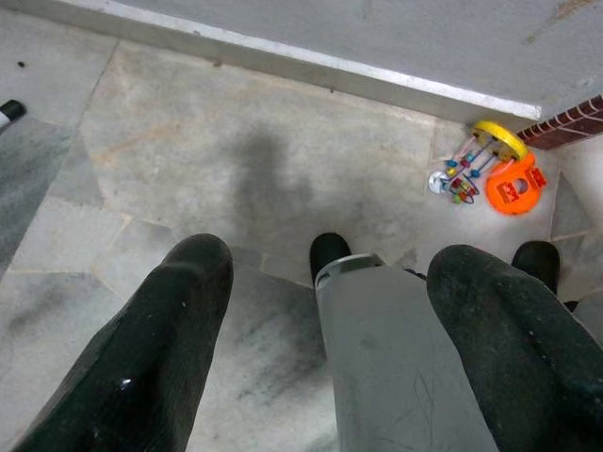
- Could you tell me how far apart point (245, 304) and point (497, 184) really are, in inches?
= 17.8
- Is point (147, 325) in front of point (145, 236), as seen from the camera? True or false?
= true
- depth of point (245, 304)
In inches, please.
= 25.4
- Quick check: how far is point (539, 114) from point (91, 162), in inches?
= 27.7
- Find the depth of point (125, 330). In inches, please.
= 2.4
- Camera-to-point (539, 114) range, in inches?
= 21.1
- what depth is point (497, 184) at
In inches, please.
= 24.0
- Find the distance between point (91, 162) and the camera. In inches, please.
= 25.8
